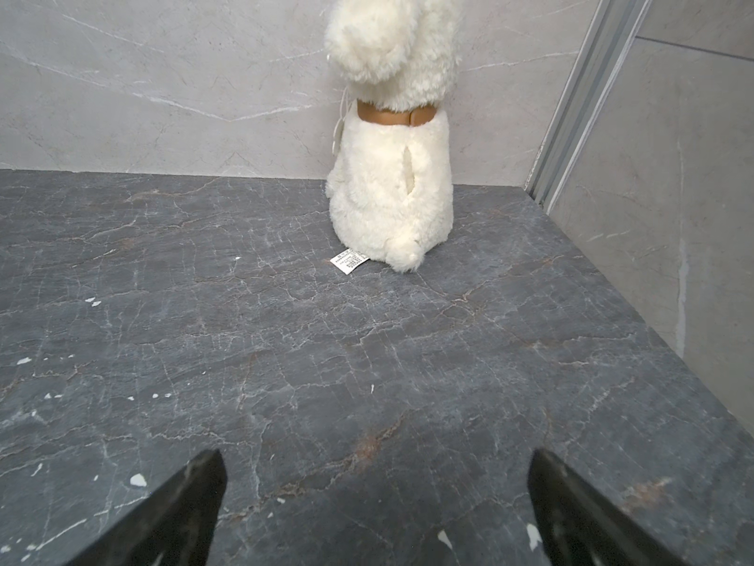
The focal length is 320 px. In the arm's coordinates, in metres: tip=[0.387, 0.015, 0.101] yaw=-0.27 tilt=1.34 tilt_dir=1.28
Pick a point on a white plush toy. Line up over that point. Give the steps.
White plush toy: at (391, 187)
Where the gripper would land: (363, 550)
Error right in the picture ~ 0.006 m
Error up in the picture ~ 0.206 m
Picture right, in the arm's axes = (cos(yaw), sin(yaw)) = (cos(-0.27), sin(-0.27)) = (0.964, -0.267)
Picture up, in the arm's axes = (-sin(yaw), cos(yaw)) = (0.267, 0.964)
Move = error right * picture right + error up * picture up = 0.006 * (0.964, -0.267) + 0.206 * (0.267, 0.964) = (0.061, 0.197) m
New position = tip + move = (0.387, 0.015) + (0.061, 0.197) = (0.448, 0.212) m
Length of the move = sqrt(0.061**2 + 0.197**2) = 0.206 m
Already lined up (within 0.02 m)? 0.206 >= 0.02, so no
